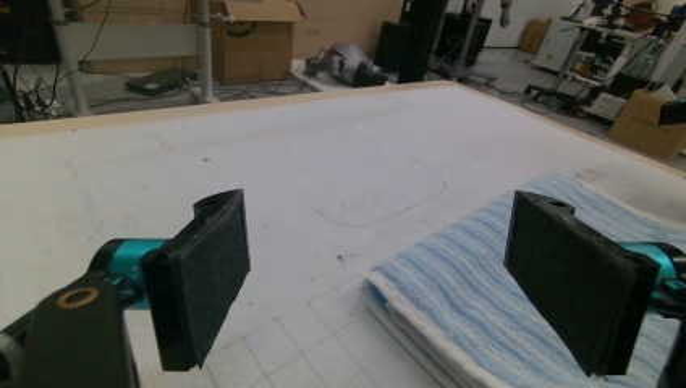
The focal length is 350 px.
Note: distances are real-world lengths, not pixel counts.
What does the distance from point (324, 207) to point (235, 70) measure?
2.29m

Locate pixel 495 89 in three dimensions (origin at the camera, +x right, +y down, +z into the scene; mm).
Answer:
(1446, -992, 3316)

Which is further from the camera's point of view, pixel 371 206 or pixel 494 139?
pixel 494 139

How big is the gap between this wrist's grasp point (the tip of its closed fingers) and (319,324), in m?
0.10

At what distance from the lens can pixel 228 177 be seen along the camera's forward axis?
0.29m

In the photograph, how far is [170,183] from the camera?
26.9 cm

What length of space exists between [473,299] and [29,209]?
0.29 metres

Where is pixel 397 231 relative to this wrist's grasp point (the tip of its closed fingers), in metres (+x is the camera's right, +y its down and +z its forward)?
(0.031, 0.021, 0.151)

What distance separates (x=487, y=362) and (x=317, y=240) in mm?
124

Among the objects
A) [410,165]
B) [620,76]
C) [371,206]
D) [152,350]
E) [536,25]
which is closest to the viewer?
[152,350]

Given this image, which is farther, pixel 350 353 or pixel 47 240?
pixel 47 240

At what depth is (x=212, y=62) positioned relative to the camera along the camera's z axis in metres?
2.31

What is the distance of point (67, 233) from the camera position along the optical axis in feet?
0.69

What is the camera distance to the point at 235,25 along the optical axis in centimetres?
214.3

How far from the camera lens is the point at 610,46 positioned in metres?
3.40

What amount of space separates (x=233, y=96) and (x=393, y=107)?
6.129 ft

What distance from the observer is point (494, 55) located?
14.438ft

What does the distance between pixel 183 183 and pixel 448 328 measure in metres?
0.21

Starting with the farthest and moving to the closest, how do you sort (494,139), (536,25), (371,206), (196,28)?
(536,25)
(196,28)
(494,139)
(371,206)

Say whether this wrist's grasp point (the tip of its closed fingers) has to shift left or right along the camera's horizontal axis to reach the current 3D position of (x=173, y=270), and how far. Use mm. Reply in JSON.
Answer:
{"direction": "left", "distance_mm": 41}

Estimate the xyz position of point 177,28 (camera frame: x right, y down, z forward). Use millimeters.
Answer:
(-795, -795, 1668)

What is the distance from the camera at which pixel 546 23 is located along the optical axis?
428.5 cm

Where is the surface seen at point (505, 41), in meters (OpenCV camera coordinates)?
(2.079, -1.962, 4.471)

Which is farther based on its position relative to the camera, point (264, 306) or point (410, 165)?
point (410, 165)

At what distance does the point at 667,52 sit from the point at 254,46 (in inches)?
132.67

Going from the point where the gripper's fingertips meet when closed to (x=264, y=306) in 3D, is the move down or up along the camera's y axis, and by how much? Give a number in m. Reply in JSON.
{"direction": "down", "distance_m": 0.054}

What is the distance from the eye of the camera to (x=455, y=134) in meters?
0.46
